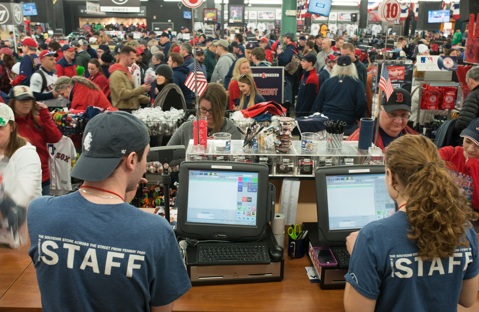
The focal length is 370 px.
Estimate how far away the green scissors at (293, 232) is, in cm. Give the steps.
Edges: (295, 224), (295, 239)
Actual size parallel to the image plane ~ 8.9 cm
Size in pixels = 239 - 224 = 15 px
Depth = focal length * actual size / size in pixels = 370 * 8.9 / 15 = 219.5 cm
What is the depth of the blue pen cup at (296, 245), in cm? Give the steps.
Edges: (288, 235), (302, 257)
Actual size parallel to the image plane ~ 15.0 cm
Size in pixels = sqrt((302 - 288)**2 + (257 - 235)**2) = 26 px
Depth = focal length * actual size / size in pixels = 370 * 15.0 / 26 = 213.5 cm
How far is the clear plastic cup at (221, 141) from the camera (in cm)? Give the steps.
Edges: (221, 132), (221, 152)
Actual size parallel to the image plane ~ 12.5 cm
Size in pixels = 152 - 132 = 20 px
Depth = focal length * actual size / size in pixels = 370 * 12.5 / 20 = 231.2 cm
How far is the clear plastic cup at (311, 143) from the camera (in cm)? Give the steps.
Edges: (310, 132), (310, 151)
Actual size parallel to the image plane ~ 11.9 cm
Size in pixels = 151 - 132 = 19 px
Depth = focal length * actual size / size in pixels = 370 * 11.9 / 19 = 231.7 cm
